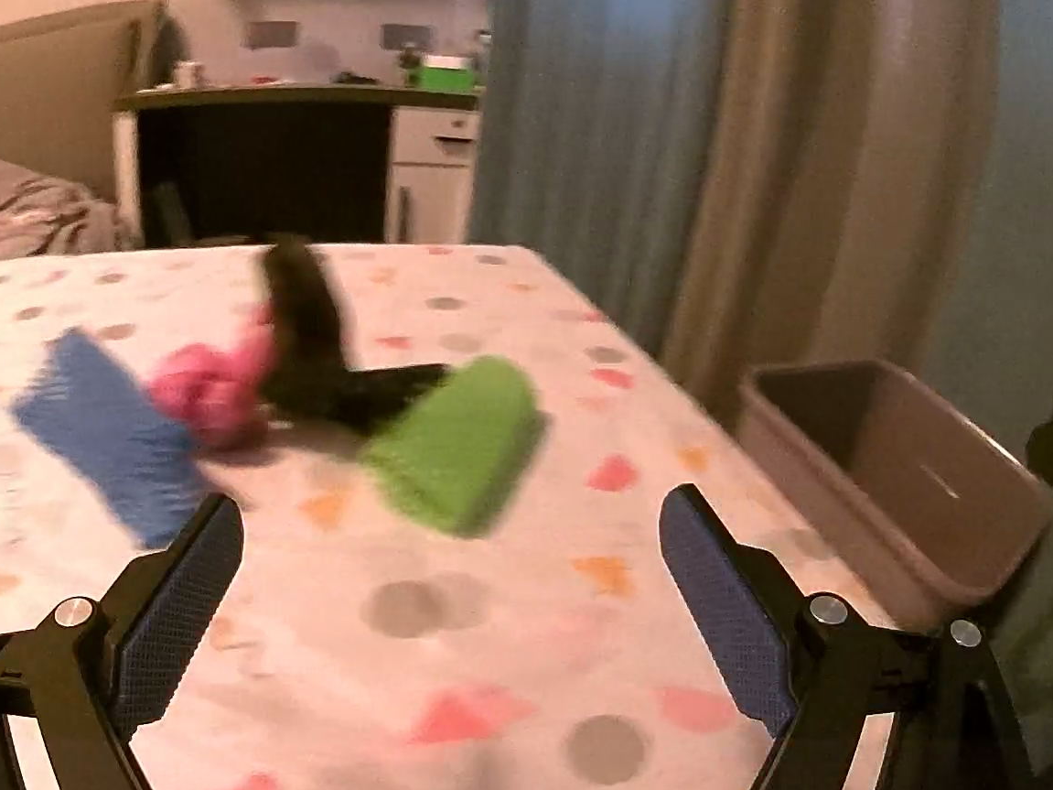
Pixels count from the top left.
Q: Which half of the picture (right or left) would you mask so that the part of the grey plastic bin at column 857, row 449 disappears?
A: right
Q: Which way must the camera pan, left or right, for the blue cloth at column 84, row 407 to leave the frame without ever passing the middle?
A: right
